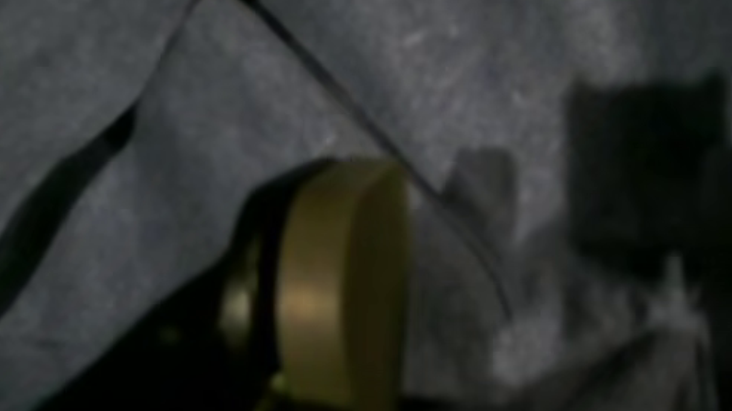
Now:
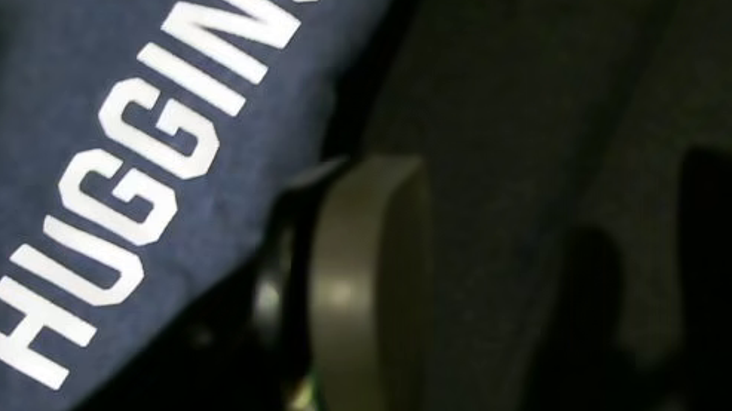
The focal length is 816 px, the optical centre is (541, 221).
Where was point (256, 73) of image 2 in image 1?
moved
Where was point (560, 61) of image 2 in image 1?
out of view
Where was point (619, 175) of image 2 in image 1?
hidden
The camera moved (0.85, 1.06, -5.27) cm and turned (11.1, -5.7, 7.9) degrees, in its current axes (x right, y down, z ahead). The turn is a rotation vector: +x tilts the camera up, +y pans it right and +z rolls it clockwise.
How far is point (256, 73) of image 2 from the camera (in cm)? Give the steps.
In image 1: it moved, so can't triangulate
Depth by eye ≈ 22.3 cm
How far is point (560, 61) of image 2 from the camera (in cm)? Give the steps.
In image 1: out of view, so can't triangulate
Depth by eye ≈ 28.8 cm
